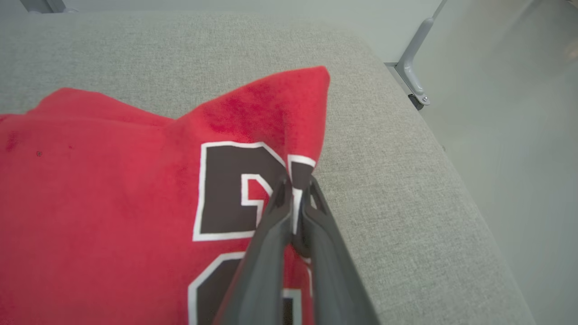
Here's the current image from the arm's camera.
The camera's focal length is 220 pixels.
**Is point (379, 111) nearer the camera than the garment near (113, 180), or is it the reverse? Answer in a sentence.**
From the camera's viewpoint, the closer of point (379, 111) and the garment near (113, 180) is the garment near (113, 180).

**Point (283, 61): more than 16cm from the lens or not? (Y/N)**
Y

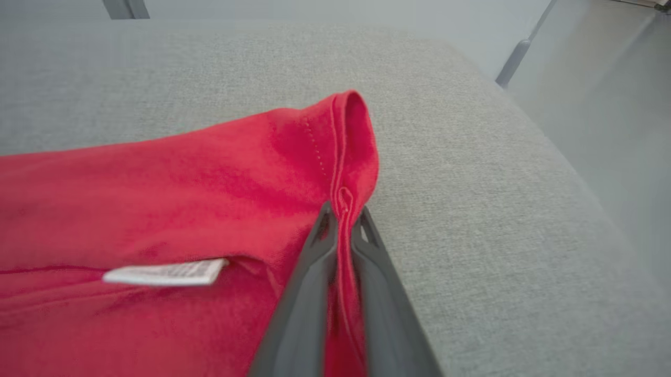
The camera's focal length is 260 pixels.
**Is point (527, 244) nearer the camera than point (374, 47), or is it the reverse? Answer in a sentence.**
From the camera's viewpoint, the closer of point (527, 244) and point (374, 47) is point (527, 244).

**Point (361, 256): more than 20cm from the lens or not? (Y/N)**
N

